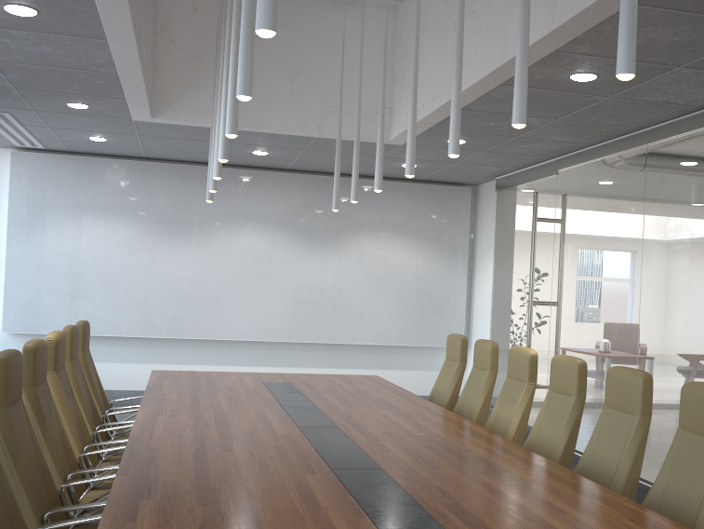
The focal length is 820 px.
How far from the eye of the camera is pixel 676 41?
5.32 m

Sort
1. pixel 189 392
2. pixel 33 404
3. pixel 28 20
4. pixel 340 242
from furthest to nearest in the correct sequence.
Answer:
pixel 340 242, pixel 189 392, pixel 28 20, pixel 33 404

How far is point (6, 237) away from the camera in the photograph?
11.6 metres

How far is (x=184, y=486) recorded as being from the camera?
363 cm

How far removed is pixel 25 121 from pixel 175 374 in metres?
3.67

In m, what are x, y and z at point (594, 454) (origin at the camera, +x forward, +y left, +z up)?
(4.97, -1.49, -1.16)

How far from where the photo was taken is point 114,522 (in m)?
3.05

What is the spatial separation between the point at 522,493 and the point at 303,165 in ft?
27.7

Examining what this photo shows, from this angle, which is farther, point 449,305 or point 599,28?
point 449,305

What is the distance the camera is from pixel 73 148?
11.3 metres

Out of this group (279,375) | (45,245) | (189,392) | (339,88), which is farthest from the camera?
(45,245)

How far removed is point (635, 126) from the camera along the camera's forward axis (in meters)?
7.93

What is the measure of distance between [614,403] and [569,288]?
4.68 m

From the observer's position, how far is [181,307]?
11.8 meters

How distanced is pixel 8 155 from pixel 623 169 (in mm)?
8174

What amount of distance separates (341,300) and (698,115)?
629 centimetres

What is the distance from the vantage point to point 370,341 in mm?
12341

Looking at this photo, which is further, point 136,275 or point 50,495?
point 136,275

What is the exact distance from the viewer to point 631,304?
26.7 ft

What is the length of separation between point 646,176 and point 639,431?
4.01m

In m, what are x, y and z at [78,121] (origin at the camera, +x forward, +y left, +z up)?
(9.32, 3.03, 1.58)

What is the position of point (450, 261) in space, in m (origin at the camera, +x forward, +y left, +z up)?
(12.62, -1.52, 0.05)

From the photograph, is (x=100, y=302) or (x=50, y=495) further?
(x=100, y=302)
